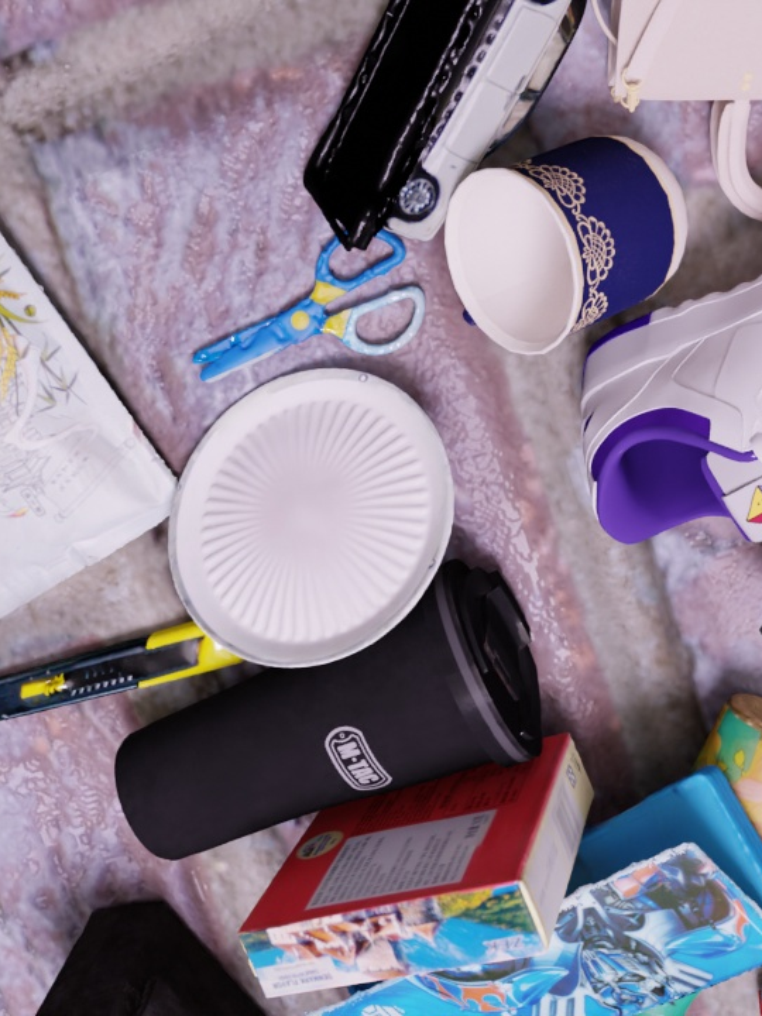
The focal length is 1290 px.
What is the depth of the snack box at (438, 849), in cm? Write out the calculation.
Opposite edges: (238, 931), (586, 819)
Real span across the view ≈ 17.9 cm
Span in the image = √((586 − 238)² + (931 − 819)²) = 366 px
Depth = focal length × real span / span in the image = 1290 × 17.9 / 366 = 63.1 cm
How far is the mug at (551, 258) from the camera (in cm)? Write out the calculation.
Opposite edges: (450, 275), (685, 203)
Real span across the view ≈ 11.6 cm
Span in the image = √((685 − 450)² + (275 − 203)²) = 246 px
Depth = focal length × real span / span in the image = 1290 × 11.6 / 246 = 60.8 cm
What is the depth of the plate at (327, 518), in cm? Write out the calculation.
Opposite edges: (310, 370), (310, 667)
Real span across the view ≈ 14.9 cm
Span in the image = 667 − 370 = 297 px
Depth = focal length × real span / span in the image = 1290 × 14.9 / 297 = 64.7 cm
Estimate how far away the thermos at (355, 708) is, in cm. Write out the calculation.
Opposite edges: (115, 767), (530, 648)
Real span across the view ≈ 22.3 cm
Span in the image = √((530 − 115)² + (767 − 648)²) = 432 px
Depth = focal length × real span / span in the image = 1290 × 22.3 / 432 = 66.6 cm
